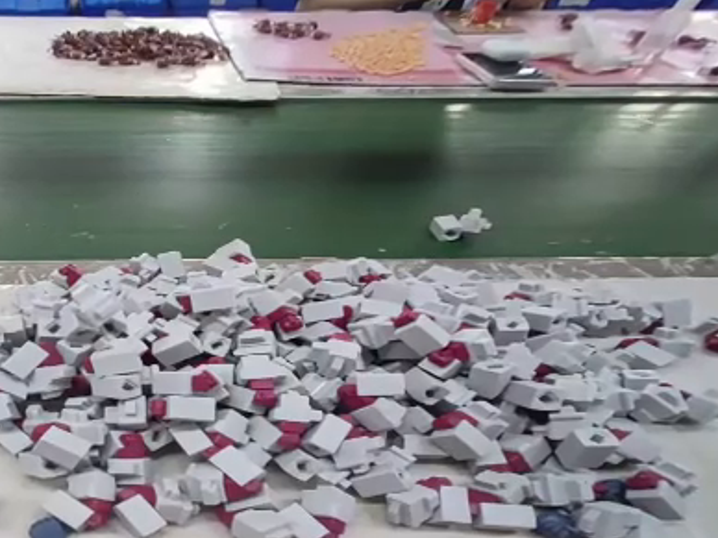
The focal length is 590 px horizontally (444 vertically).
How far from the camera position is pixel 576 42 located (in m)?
1.063

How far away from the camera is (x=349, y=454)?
0.973ft

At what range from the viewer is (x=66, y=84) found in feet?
2.475

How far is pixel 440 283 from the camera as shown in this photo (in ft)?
1.471

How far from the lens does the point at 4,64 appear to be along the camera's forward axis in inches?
31.28

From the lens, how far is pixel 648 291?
55.3 centimetres

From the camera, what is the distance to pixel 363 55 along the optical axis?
1.005 metres

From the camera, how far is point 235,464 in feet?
0.862
